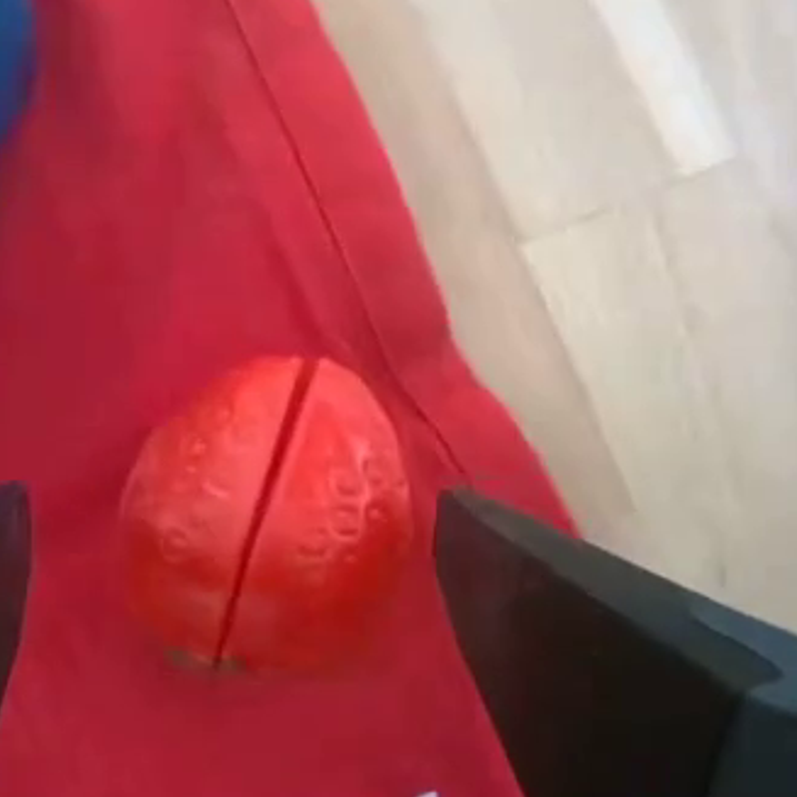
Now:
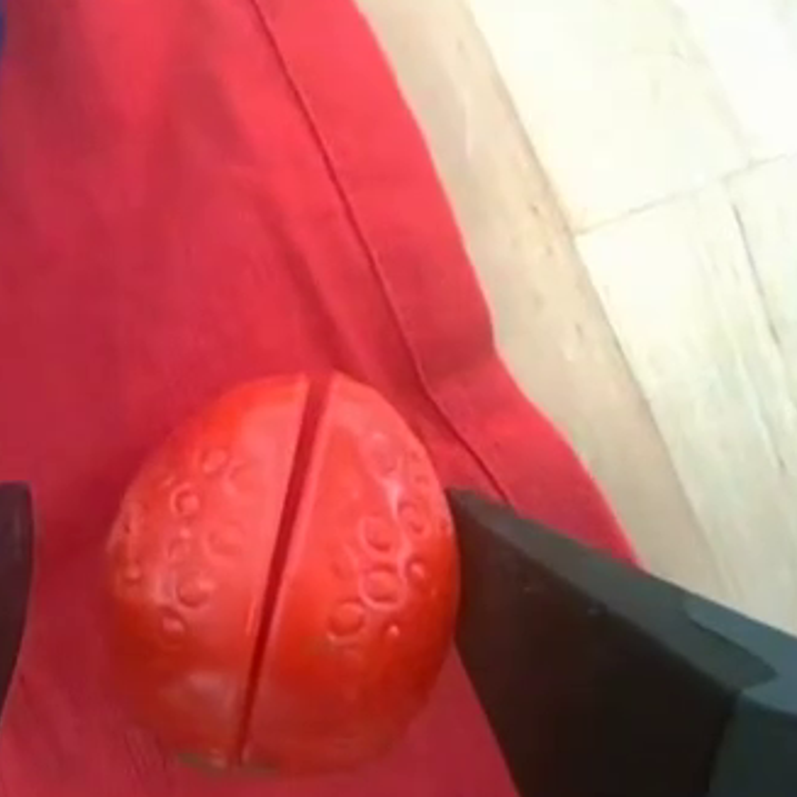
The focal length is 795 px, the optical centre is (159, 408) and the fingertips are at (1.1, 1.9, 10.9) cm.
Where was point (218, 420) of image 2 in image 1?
[222, 386]
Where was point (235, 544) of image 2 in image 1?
[230, 483]
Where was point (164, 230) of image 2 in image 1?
[170, 232]
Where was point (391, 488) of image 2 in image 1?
[354, 445]
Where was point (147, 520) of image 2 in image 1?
[162, 459]
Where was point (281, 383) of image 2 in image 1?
[274, 362]
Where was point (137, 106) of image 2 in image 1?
[147, 127]
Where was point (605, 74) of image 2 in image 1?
[548, 101]
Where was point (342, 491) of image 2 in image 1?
[314, 445]
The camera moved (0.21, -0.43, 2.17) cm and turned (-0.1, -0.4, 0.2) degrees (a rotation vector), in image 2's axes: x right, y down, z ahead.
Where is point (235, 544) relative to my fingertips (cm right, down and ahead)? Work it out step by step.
In image 1: (230, 483)
Lens distortion: small
Corrected for the turn = (230, 483) rotated by (0.1, 0.4, -0.2) degrees = (236, 481)
Shift in y = 481 − 544 = -63 px
Pixels from centre = 481 − 408 = 73 px
Depth = (focal length × move down − pixels from centre × move ahead) ÷ shift = (795 × (-0.43) − 73 × 2.17) ÷ (-63) = (-341.85 − 158.41) ÷ (-63) = -500.26 ÷ (-63) = 7.9 cm
Right of the camera = (x − centre x) × depth ÷ focal length = (235 − 159) × 7.9 ÷ 795 = 0.8 cm
Down from the camera = (y − centre y) × depth ÷ focal length = (544 − 408) × 7.9 ÷ 795 = 1.4 cm
Offset = (right, down, depth) − fingertips = (0.8, 1.4, 7.9) − (1.1, 1.9, 10.9) = (-0.3, -0.5, -3.0) cm
Between the fingers? maybe
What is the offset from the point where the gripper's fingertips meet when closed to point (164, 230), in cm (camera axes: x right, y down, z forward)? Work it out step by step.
In image 1: (170, 232)
Lens distortion: small
Corrected for the turn = (170, 232) rotated by (0.1, 0.4, -0.2) degrees = (175, 230)
Shift in x = 175 − 164 = 11 px
Pixels from centre = 175 − 159 = 16 px
Depth = (focal length × move right − pixels from centre × move ahead) ÷ shift = (795 × 0.21 − 16 × 2.17) ÷ 11 = (166.95 − 34.72) ÷ 11 = 132.23 ÷ 11 = 12.0 cm
Right of the camera = (x − centre x) × depth ÷ focal length = (164 − 159) × 12.0 ÷ 795 = 0.1 cm
Down from the camera = (y − centre y) × depth ÷ focal length = (230 − 408) × 12.0 ÷ 795 = -2.7 cm
Offset = (right, down, depth) − fingertips = (0.1, -2.7, 12.0) − (1.1, 1.9, 10.9) = (-1.0, -4.6, 1.1) cm
Between the fingers? no
